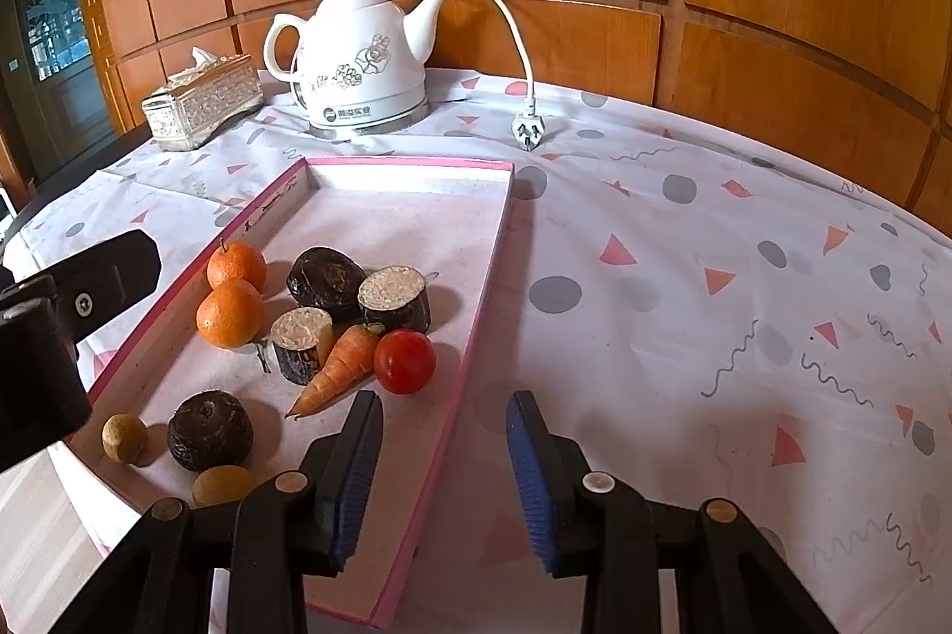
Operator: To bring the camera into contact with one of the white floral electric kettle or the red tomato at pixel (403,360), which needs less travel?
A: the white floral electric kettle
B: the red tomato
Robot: B
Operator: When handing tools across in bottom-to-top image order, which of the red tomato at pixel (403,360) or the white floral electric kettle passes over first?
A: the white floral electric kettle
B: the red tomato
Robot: B
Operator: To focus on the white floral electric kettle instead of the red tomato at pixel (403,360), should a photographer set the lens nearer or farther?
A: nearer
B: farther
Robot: B
